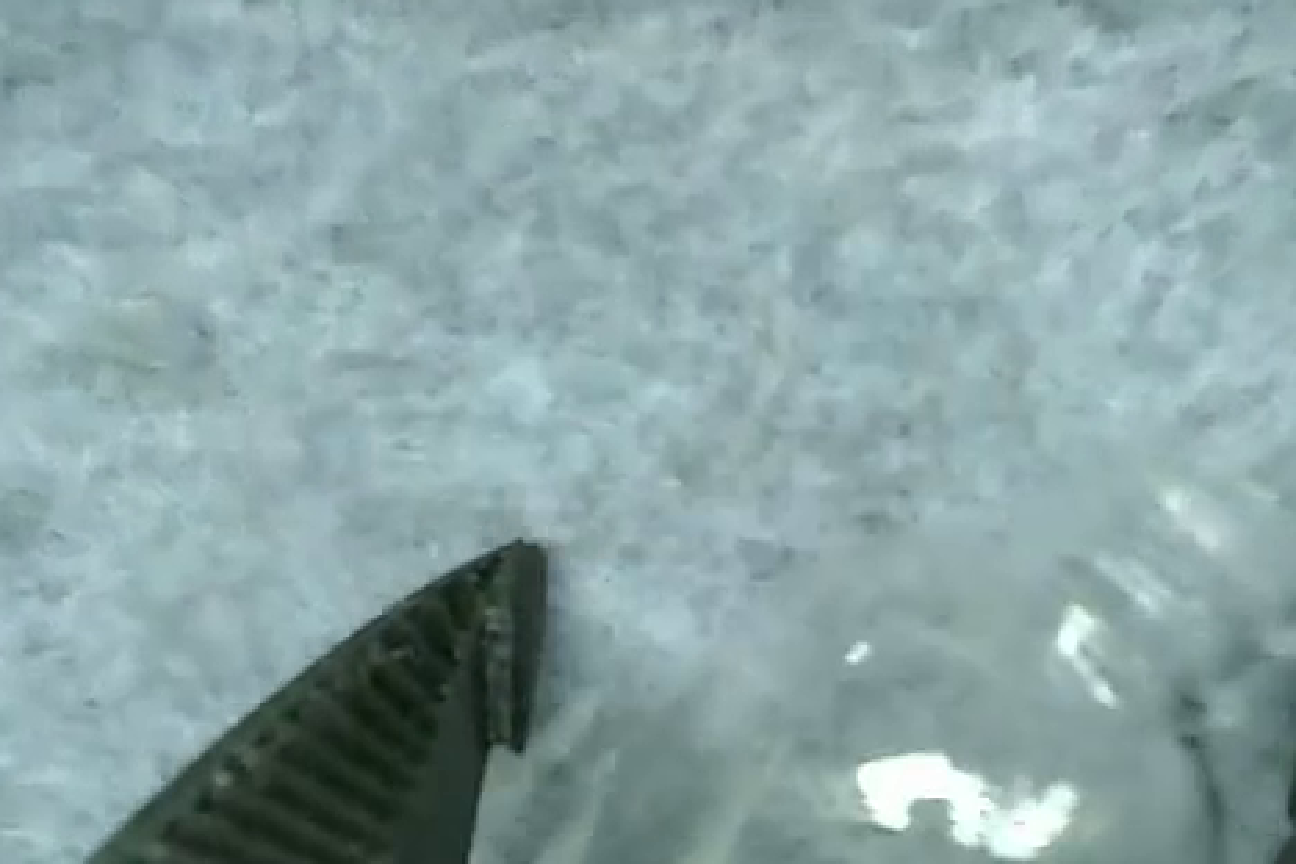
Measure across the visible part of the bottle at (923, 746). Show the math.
Real size ≈ 5.8 cm
Opposite edges: (618, 746), (1291, 746)
Size in the image = 1291 - 618 = 673 px
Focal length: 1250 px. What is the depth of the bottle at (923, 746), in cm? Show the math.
Distance from the camera = focal length × real size / size in the image = 1250 × 5.8 / 673 = 10.8 cm
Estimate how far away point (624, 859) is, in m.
0.12
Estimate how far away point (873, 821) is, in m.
0.11
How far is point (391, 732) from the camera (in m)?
0.10
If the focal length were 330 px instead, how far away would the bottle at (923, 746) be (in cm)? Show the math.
Distance from the camera = focal length × real size / size in the image = 330 × 5.8 / 673 = 2.8 cm
